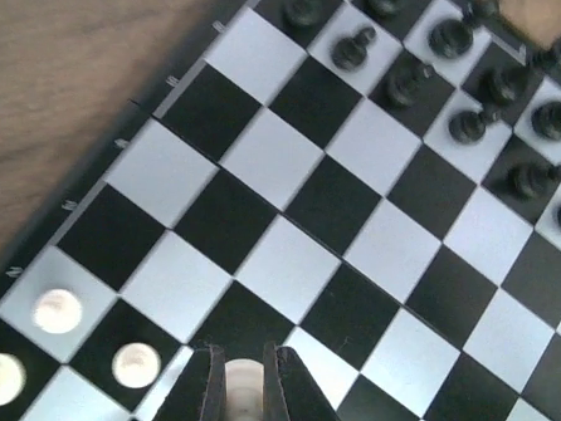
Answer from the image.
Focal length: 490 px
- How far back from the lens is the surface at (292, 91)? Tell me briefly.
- Estimated at 209 millimeters.
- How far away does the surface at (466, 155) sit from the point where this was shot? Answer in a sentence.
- It's 223 millimeters away.
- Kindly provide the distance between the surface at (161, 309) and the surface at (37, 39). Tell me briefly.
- 129 millimeters or so.
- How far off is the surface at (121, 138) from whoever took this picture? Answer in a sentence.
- I'd estimate 192 millimeters.
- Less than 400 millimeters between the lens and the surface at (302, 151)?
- Yes
